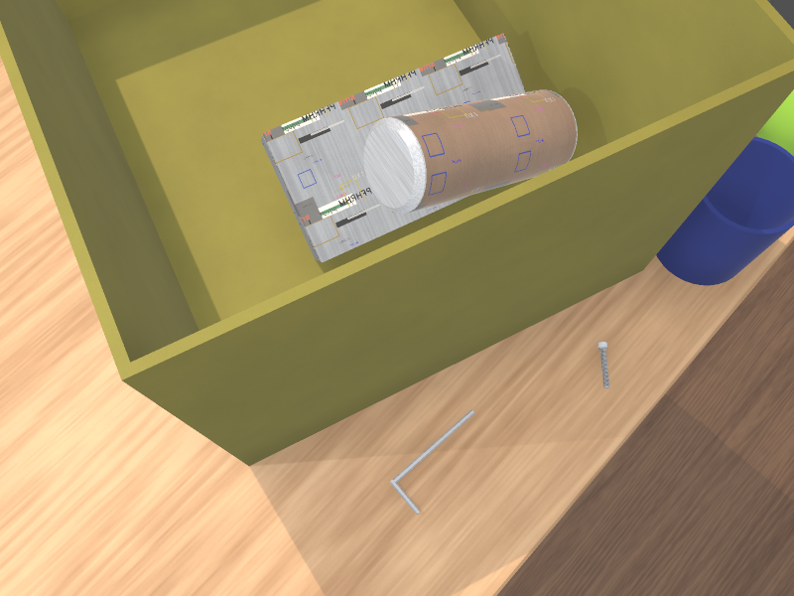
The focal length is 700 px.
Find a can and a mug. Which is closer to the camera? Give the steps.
Can: at (466, 148), depth ≈ 38.2 cm
Mug: at (742, 202), depth ≈ 48.6 cm
Comparison: 38.2 < 48.6
Closer: can
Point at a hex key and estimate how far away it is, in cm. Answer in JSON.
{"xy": [424, 456], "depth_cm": 44.3}
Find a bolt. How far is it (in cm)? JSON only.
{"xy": [603, 363], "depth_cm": 46.3}
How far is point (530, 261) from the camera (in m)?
0.344
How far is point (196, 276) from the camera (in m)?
0.487
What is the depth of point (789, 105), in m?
0.472
